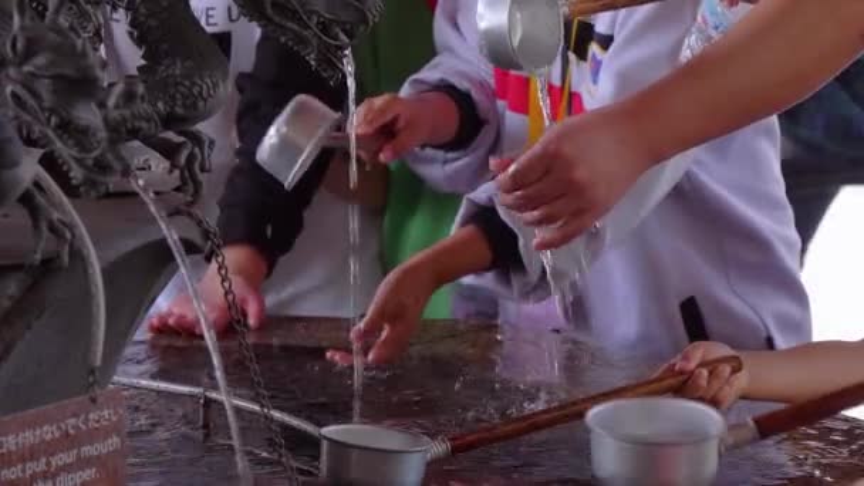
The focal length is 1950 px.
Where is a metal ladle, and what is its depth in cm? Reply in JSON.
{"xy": [304, 139], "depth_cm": 196.9}
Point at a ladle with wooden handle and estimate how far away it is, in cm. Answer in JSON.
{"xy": [566, 411], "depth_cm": 167.4}
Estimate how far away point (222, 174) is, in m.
2.566
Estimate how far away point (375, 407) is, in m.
1.837
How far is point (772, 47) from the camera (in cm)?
185.9
